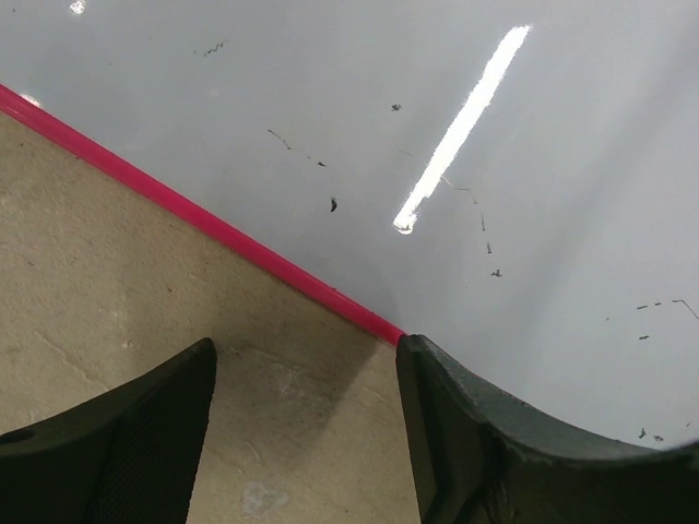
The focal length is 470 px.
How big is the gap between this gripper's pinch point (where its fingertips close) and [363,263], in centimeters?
3.0

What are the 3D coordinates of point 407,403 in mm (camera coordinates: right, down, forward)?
(19, 47, 155)

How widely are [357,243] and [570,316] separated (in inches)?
3.51

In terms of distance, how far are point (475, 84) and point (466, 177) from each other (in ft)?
0.093

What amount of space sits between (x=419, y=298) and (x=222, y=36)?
0.328 feet

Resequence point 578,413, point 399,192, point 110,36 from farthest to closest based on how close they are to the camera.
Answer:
point 578,413
point 399,192
point 110,36

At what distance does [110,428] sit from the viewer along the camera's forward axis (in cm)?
7.8

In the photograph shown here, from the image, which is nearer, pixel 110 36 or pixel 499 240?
pixel 110 36

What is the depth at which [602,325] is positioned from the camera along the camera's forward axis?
0.182 meters

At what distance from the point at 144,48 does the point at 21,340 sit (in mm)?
91

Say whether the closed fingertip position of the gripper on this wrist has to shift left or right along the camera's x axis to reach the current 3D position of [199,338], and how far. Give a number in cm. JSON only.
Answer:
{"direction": "left", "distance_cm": 3.6}

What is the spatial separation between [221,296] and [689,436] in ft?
0.706

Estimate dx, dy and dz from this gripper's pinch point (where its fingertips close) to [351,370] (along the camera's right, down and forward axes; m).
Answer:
(0.012, 0.012, 0.015)

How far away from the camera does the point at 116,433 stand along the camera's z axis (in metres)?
0.078

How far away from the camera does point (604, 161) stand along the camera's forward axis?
16.3 centimetres

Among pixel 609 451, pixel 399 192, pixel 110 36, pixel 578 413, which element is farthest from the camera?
pixel 578 413

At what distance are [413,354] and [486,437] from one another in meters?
0.058

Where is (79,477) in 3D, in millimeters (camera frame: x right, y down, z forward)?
(-39, 31, 67)

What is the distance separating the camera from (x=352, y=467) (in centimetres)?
17.4

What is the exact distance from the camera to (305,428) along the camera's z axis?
16.5cm

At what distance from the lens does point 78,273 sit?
13.4 centimetres

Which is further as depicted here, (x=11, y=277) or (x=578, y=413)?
(x=578, y=413)

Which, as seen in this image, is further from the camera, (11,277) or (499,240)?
(499,240)

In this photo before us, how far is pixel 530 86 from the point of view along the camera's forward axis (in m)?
0.150

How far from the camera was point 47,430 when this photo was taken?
7.6cm

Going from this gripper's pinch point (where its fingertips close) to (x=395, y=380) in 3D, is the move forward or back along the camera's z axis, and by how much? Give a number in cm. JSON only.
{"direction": "forward", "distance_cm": 2.1}

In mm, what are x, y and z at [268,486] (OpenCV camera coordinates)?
(-29, 81, 168)
